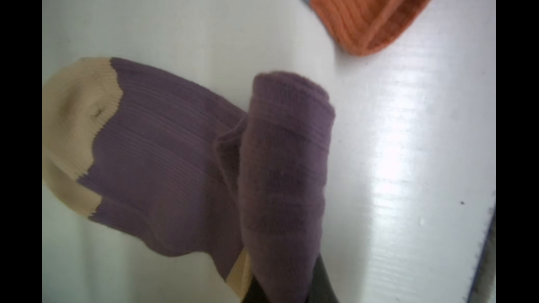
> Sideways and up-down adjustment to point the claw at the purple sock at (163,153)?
Left by 7.7 centimeters, then up by 3.7 centimeters
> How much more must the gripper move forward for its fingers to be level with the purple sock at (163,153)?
Approximately 3.3 centimeters
